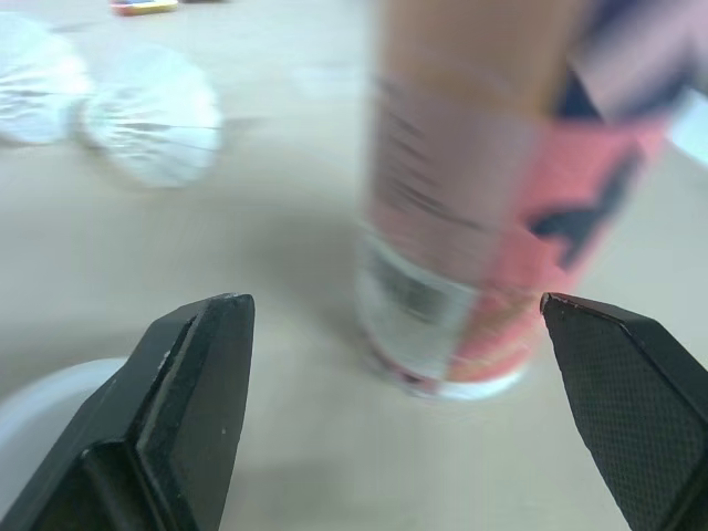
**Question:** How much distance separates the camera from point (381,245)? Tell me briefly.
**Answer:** Somewhere near 11.4 cm.

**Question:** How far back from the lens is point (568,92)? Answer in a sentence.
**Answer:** I'd say 7.3 cm.

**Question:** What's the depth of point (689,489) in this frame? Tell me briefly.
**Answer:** About 6.1 cm.

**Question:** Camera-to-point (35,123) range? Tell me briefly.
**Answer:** Roughly 25.4 cm from the viewpoint.

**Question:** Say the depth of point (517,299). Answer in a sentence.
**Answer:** The camera is 10.8 cm from point (517,299).

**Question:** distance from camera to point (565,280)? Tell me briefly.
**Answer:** 10.6 cm.

